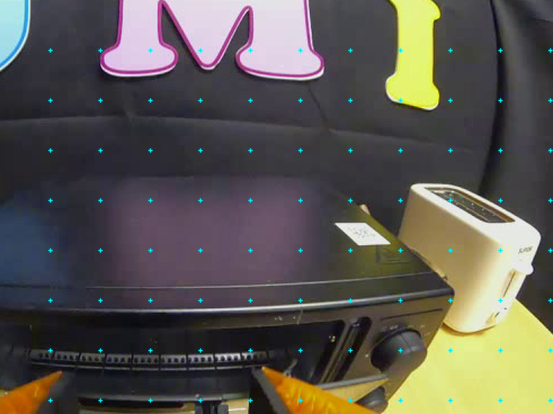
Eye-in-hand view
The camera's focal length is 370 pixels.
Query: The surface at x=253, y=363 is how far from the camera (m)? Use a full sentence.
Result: The distance between the lens and the surface at x=253, y=363 is 0.29 m.
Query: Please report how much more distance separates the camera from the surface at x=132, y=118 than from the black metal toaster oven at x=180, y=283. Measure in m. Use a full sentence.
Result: The extra depth of the surface at x=132, y=118 over the black metal toaster oven at x=180, y=283 is 0.33 m.
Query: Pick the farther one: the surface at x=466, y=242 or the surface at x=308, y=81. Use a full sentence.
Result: Of the surface at x=466, y=242 and the surface at x=308, y=81, the more distant from the viewpoint is the surface at x=308, y=81.
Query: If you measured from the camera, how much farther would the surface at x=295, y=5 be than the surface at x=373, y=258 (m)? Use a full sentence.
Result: Subtracting the depth of the surface at x=373, y=258 from that of the surface at x=295, y=5 gives 0.30 m.
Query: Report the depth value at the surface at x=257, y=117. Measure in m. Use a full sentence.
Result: In camera coordinates, the surface at x=257, y=117 has a depth of 0.59 m.
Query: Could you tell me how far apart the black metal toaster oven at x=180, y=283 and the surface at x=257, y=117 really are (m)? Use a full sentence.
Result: Going straight from the black metal toaster oven at x=180, y=283 to the surface at x=257, y=117 covers 0.46 m.
